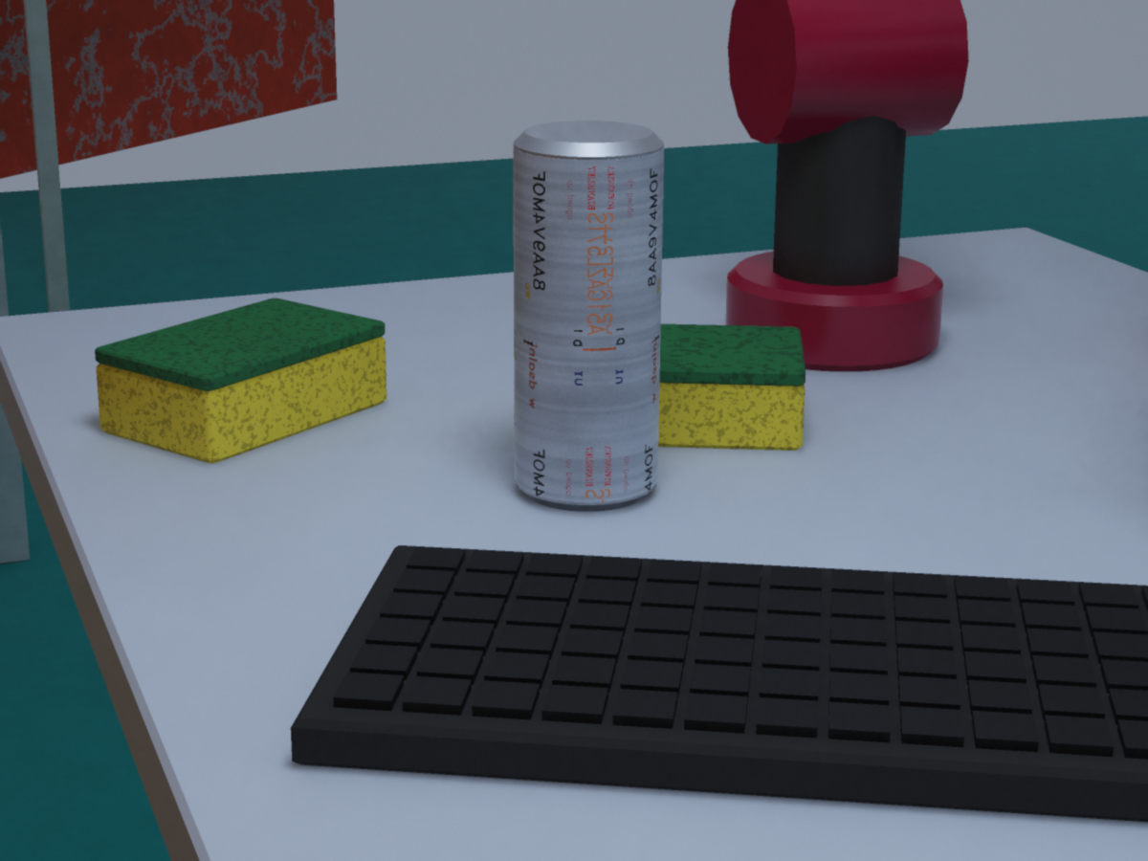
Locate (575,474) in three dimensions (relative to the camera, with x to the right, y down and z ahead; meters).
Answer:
(0.001, 0.016, 0.716)

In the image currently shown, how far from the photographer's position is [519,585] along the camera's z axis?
62.4cm

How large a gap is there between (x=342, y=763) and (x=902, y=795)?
0.148m

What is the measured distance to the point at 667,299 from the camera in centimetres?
101.0

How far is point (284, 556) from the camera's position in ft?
2.238

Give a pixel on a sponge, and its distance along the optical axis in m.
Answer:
(240, 378), 0.771 m

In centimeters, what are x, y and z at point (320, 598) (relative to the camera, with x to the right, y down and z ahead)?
(-8.2, 5.4, 64.8)

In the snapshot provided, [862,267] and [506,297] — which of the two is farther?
[506,297]

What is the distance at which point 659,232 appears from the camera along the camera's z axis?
0.706 m

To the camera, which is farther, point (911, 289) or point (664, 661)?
point (911, 289)

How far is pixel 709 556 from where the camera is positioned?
68.4 centimetres

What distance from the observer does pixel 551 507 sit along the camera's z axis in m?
0.728

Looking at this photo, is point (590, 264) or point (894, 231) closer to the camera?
point (590, 264)

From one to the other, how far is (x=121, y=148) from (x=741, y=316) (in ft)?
15.605

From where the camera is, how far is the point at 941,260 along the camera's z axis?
109.2 cm

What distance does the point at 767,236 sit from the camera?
4.481 metres

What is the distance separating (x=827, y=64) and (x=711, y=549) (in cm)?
26.1

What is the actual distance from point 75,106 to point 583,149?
4807 mm
